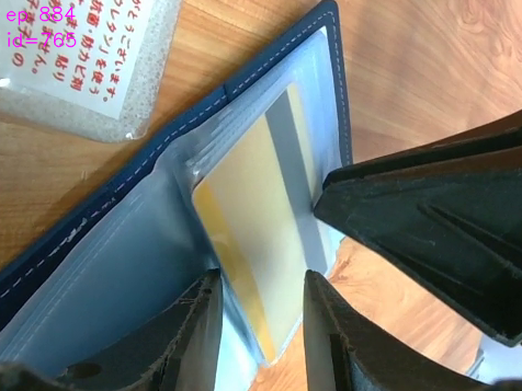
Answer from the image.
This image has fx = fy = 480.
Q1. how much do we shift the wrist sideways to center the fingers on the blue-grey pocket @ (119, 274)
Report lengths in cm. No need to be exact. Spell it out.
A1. Three centimetres left

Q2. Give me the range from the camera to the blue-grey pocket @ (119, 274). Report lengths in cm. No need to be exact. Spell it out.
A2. Twelve centimetres

